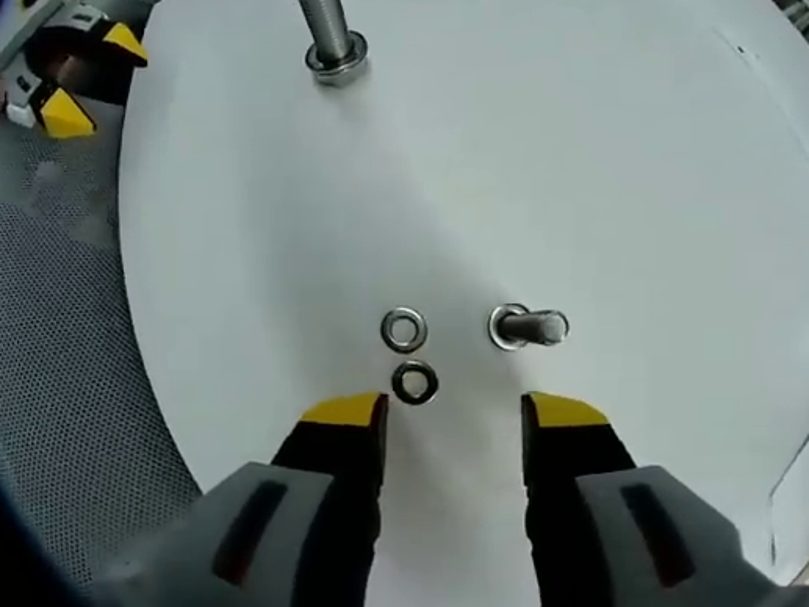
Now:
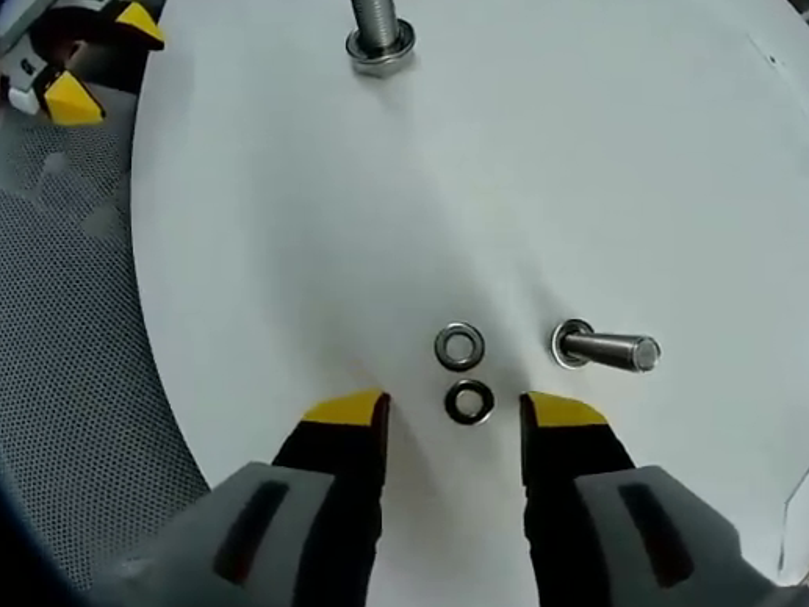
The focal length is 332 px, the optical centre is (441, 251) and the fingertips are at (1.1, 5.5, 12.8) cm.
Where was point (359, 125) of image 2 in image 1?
[318, 132]
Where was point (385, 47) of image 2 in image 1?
[340, 58]
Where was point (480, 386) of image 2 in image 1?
[425, 367]
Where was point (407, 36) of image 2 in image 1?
[360, 47]
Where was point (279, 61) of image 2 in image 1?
[250, 74]
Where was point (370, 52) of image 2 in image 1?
[327, 63]
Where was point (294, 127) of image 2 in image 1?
[263, 135]
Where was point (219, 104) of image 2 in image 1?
[198, 114]
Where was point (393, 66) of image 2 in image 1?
[348, 76]
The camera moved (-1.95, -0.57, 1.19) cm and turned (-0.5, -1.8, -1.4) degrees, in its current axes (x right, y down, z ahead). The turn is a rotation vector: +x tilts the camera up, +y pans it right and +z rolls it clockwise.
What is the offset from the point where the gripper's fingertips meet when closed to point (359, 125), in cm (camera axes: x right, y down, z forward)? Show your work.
In image 1: (318, 132)
Lens distortion: too large to triangulate
Depth by eye: about 15.2 cm
Right of the camera: about -4.1 cm
Down from the camera: about -6.2 cm
Offset = (right, down, depth) - fingertips = (-4.1, -6.2, 15.2) - (1.1, 5.5, 12.8) = (-5.2, -11.7, 2.4) cm
Between the fingers? no
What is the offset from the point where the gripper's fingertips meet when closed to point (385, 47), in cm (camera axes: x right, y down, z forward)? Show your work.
In image 1: (340, 58)
Lens distortion: too large to triangulate
Depth by eye: about 14.3 cm
Right of the camera: about -2.8 cm
Down from the camera: about -10.3 cm
Offset = (right, down, depth) - fingertips = (-2.8, -10.3, 14.3) - (1.1, 5.5, 12.8) = (-3.9, -15.8, 1.5) cm
Between the fingers? no
